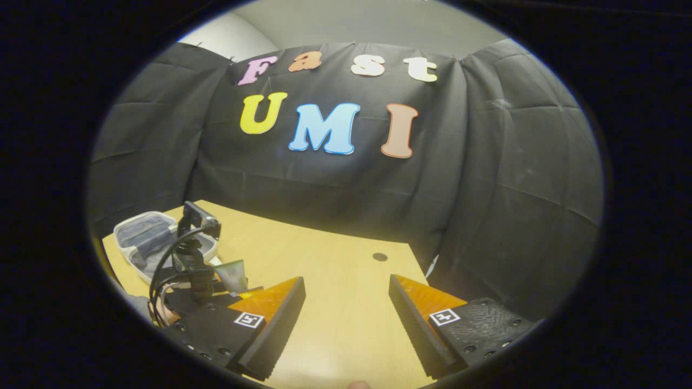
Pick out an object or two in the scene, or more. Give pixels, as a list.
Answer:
- cable (170, 252)
- suitcase (128, 229)

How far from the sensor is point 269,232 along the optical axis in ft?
2.009

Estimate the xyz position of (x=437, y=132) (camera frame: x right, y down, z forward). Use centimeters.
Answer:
(42.9, -36.0, 67.1)

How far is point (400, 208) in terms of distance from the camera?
0.785 metres

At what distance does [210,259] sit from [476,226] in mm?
896

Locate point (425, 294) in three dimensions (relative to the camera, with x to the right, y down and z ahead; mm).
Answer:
(56, 77, 96)

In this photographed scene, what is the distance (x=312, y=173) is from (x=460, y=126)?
2.589 ft

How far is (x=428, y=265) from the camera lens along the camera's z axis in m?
0.804

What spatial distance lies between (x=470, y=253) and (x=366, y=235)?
1.664 ft

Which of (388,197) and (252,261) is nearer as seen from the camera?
(252,261)

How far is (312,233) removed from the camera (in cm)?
67.7

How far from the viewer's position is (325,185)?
2.633 feet

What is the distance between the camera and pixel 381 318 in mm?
304

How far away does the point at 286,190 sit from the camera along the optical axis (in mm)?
833

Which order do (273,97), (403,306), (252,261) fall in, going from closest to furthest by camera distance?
(403,306) → (252,261) → (273,97)

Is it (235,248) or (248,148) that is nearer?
(235,248)

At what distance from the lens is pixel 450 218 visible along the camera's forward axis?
71.9 centimetres

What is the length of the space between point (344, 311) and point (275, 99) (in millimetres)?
1104
